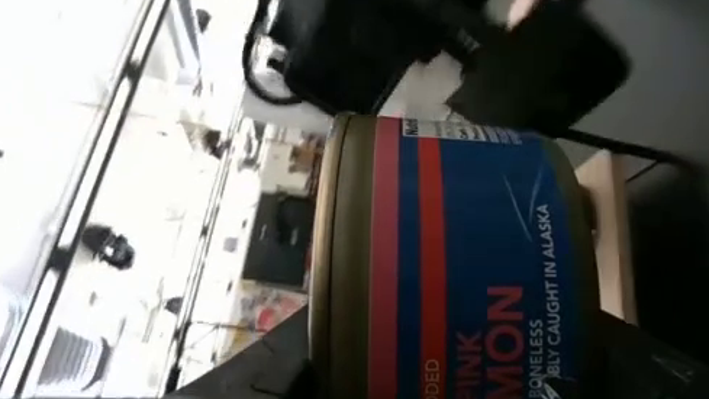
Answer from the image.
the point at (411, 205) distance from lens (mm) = 78
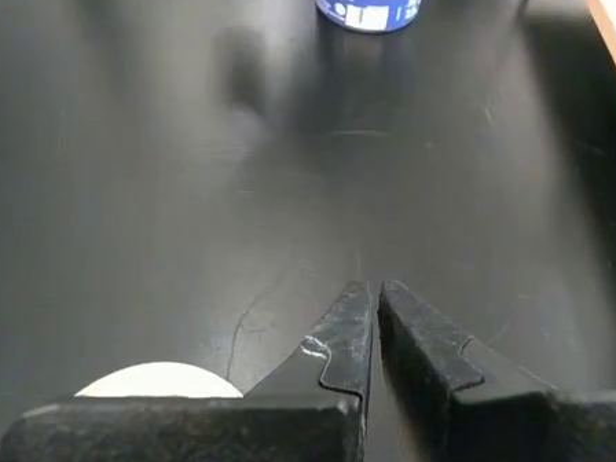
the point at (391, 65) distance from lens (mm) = 313
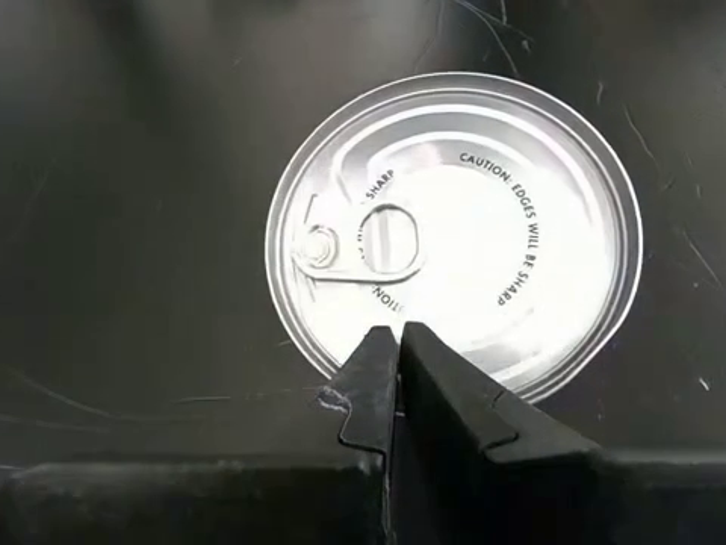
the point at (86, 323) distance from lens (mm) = 137
